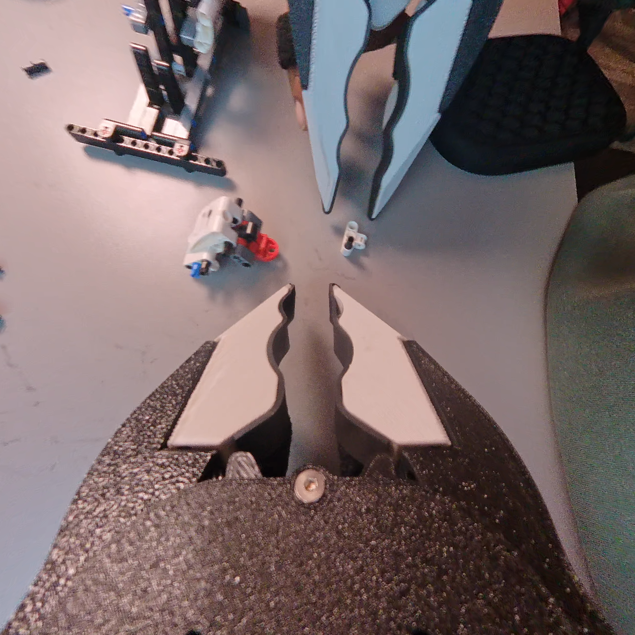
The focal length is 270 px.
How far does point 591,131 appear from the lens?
216 millimetres

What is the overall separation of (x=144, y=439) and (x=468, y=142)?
0.26 m

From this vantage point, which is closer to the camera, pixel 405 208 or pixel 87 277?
pixel 87 277

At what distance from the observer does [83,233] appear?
0.552ft

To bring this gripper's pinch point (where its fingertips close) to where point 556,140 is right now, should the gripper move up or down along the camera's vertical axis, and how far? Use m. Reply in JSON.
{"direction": "up", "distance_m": 0.125}

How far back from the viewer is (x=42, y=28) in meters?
0.20

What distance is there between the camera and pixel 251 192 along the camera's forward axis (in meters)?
0.19

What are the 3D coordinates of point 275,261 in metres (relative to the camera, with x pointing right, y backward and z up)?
(-0.028, -0.178, 0.038)

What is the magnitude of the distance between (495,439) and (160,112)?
266mm

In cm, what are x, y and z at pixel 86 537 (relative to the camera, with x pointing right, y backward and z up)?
(-4.2, -4.8, -4.0)

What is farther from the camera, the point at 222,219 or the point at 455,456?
the point at 222,219

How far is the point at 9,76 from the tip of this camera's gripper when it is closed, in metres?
0.28

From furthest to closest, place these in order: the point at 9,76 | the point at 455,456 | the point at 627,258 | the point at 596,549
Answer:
the point at 9,76
the point at 627,258
the point at 596,549
the point at 455,456

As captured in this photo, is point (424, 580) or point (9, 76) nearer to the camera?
point (424, 580)

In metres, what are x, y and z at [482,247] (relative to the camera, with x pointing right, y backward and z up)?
(0.123, -0.199, 0.052)

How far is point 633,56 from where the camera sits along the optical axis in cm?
149.6

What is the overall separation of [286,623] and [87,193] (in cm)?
23.7

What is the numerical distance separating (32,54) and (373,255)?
0.29m

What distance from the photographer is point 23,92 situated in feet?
0.62

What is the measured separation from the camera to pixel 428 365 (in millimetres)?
86

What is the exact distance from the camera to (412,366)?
0.09m

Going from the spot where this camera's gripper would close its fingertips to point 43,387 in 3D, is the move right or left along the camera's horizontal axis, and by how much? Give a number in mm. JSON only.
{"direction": "left", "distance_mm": 148}

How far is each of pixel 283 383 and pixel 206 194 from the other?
0.537ft

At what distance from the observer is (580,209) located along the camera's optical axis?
21.0cm

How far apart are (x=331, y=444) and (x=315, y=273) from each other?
10.6 centimetres

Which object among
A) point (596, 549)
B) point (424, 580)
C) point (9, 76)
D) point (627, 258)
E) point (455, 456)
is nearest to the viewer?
point (424, 580)

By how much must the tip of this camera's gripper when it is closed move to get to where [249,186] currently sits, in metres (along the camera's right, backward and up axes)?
(-0.049, -0.038, 0.080)
